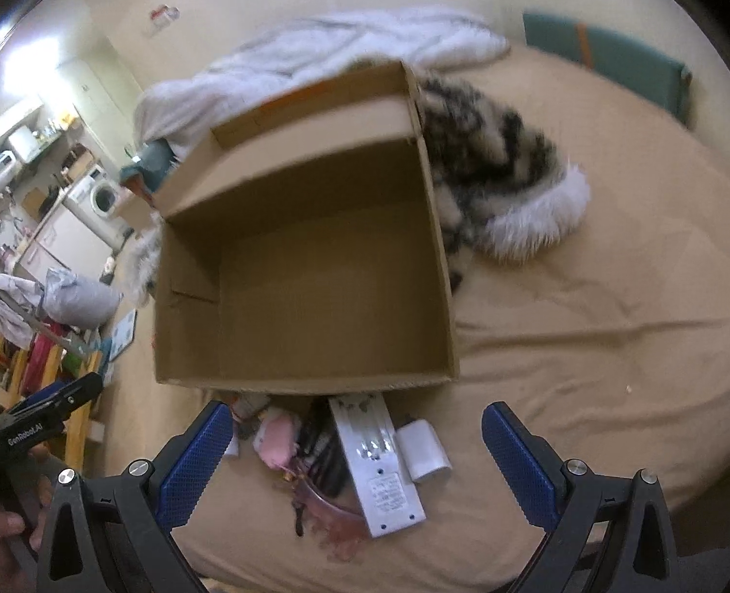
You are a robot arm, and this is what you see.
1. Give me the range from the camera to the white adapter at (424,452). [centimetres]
Roughly 18.9 cm.
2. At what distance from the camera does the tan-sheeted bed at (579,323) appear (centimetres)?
23.1 cm.
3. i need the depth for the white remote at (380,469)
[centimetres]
About 19.8 cm.
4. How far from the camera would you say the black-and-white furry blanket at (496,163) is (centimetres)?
Looks like 29.6 cm.
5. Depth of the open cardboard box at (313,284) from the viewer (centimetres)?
Its depth is about 31.7 cm.
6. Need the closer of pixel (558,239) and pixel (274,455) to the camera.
Pixel (274,455) is nearer.
